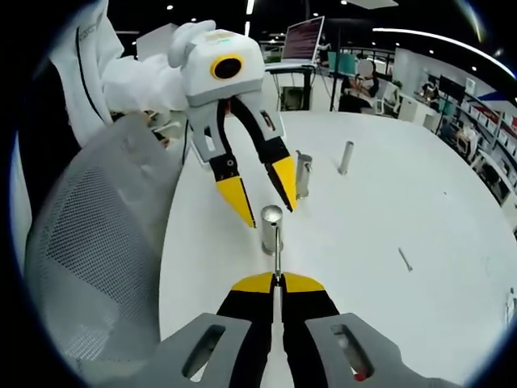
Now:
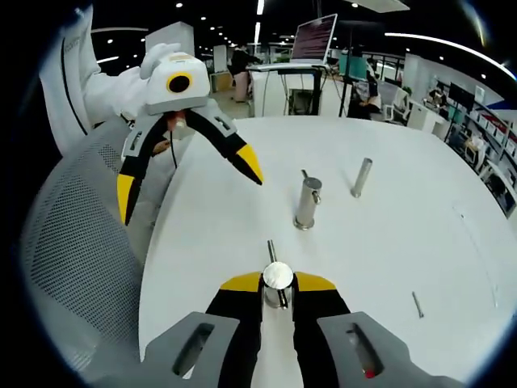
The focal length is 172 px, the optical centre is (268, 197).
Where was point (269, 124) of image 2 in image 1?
hidden
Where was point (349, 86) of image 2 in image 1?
[339, 81]
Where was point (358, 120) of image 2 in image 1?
[349, 114]
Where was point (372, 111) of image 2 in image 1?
[363, 106]
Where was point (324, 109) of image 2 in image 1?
[314, 104]
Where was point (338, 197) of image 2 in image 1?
[327, 175]
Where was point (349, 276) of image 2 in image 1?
[341, 233]
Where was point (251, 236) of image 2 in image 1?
[258, 206]
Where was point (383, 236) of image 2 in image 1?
[368, 204]
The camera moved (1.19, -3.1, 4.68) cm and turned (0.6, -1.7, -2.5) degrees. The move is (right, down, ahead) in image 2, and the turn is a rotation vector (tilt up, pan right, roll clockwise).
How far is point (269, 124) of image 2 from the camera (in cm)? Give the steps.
Same point in image 1: hidden, so can't triangulate
Depth ≈ 44.4 cm
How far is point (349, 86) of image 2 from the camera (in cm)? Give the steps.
Same point in image 1: (339, 81)
Lens distortion: too large to triangulate
Depth ≈ 154.2 cm
